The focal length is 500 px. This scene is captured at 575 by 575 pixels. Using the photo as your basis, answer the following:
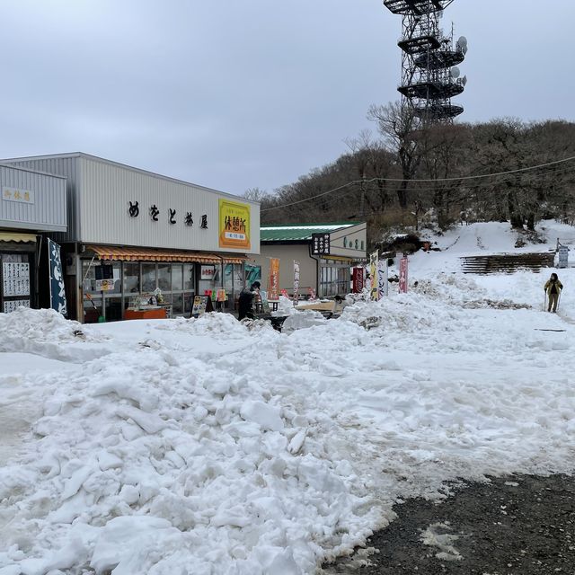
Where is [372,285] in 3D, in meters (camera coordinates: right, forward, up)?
(3.43, 20.38, 0.09)

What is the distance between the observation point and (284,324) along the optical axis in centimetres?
1502

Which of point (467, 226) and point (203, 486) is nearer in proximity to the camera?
point (203, 486)

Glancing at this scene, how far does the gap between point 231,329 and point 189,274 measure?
704 centimetres

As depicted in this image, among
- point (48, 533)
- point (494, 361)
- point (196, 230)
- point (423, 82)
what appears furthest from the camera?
point (423, 82)

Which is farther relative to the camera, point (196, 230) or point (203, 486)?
point (196, 230)

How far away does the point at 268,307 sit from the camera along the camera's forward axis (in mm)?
19781

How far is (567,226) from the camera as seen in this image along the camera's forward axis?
41312 mm

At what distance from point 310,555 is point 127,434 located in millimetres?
1709

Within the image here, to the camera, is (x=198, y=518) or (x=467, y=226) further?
(x=467, y=226)

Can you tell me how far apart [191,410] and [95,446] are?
3.57 feet

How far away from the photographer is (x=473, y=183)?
41125 millimetres

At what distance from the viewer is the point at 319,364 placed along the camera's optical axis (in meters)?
8.73

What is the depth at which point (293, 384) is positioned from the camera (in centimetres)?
695

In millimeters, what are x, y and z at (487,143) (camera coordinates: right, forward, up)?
(16265, 41031, 11733)

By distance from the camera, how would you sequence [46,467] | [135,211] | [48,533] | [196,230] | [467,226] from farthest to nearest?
1. [467,226]
2. [196,230]
3. [135,211]
4. [46,467]
5. [48,533]

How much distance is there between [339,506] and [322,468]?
34cm

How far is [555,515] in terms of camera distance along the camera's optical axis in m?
4.00

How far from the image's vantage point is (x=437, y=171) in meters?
46.4

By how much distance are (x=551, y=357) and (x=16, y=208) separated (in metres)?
12.5

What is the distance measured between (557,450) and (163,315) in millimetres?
12506

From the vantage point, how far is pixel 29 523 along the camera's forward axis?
10.0ft

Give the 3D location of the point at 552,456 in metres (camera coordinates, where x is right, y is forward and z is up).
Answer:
(2.71, 5.16, -1.73)
